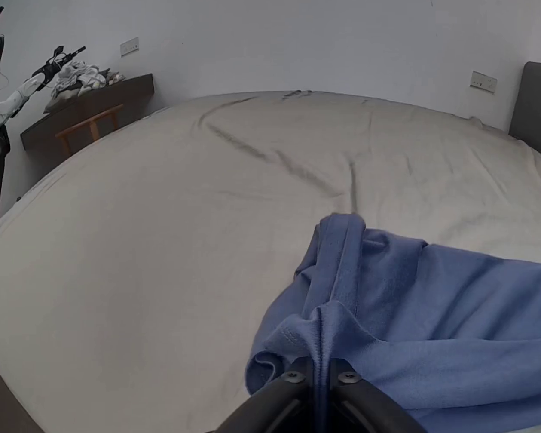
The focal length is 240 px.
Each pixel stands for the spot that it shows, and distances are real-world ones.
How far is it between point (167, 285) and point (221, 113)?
762 mm

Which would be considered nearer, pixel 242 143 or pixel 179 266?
pixel 179 266

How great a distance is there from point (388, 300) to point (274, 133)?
1.576 feet

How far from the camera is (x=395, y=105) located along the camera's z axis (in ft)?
3.319

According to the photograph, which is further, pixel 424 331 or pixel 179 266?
pixel 179 266

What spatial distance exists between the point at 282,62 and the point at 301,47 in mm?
126

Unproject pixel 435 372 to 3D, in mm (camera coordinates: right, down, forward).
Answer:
(83, 81, 88)

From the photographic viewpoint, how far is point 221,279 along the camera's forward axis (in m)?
0.203

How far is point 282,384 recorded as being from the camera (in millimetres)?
70

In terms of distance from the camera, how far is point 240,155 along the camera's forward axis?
1.460ft

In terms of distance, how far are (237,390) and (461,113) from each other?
5.261 ft

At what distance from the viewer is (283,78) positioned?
49.30 inches

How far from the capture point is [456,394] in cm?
7.4

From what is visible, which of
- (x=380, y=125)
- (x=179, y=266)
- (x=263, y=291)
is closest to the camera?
(x=263, y=291)

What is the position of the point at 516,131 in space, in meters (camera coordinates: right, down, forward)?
(1.343, -0.573, 0.859)

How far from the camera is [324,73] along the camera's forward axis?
1181 millimetres

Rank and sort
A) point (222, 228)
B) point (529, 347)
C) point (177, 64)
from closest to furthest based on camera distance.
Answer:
point (529, 347) < point (222, 228) < point (177, 64)

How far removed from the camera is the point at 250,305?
17.8 centimetres

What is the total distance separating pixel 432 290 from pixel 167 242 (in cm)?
25.4

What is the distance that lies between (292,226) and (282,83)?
1268 mm

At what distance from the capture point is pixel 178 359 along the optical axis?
0.478 ft

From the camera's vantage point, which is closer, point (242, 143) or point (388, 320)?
point (388, 320)

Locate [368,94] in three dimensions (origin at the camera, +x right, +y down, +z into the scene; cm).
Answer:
(49.6, -69.1, 117.7)
